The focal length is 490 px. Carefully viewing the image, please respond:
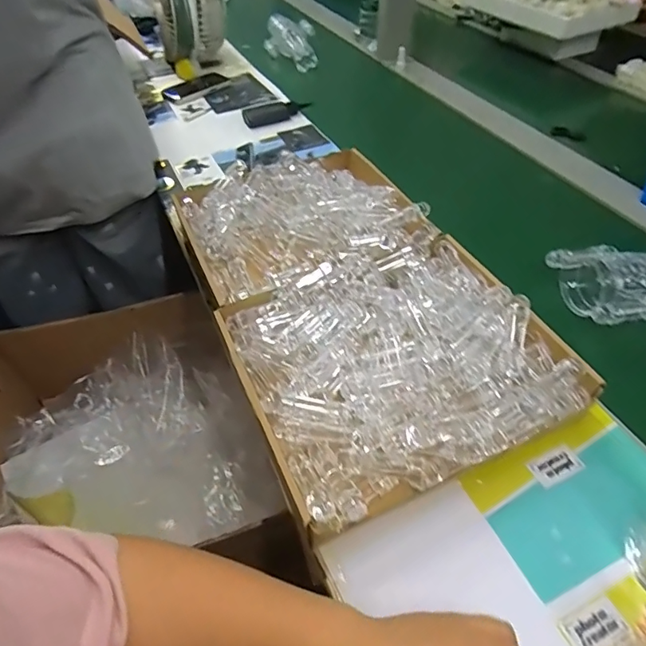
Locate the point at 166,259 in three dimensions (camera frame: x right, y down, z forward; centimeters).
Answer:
(-31.3, -12.7, 97.5)

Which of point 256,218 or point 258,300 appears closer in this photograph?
point 258,300

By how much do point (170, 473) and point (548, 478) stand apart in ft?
1.720

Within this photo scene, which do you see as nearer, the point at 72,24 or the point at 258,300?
the point at 258,300

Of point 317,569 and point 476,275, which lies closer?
point 317,569

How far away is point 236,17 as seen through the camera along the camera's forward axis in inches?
52.90

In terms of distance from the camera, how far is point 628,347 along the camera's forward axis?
682 millimetres

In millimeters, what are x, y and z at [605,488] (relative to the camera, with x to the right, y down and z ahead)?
(263, 154, 454)

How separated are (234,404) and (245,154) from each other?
467mm

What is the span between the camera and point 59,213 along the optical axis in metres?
0.790

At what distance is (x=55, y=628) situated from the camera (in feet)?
0.911

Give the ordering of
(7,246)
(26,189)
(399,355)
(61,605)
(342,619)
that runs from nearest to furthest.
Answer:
(61,605), (342,619), (399,355), (26,189), (7,246)

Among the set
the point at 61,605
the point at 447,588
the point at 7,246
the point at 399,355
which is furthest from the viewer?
the point at 7,246

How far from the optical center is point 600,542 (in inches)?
16.69

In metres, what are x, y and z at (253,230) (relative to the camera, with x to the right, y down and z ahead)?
(-0.103, -0.136, 0.719)

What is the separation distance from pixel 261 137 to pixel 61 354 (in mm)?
549

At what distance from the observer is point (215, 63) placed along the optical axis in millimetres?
1248

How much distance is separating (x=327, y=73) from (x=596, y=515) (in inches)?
45.79

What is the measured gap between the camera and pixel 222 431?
766 mm

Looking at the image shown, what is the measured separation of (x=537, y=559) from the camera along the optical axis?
41.9cm

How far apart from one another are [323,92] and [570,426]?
1.044 metres

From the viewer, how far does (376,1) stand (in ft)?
4.020

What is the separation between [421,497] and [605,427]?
208 millimetres
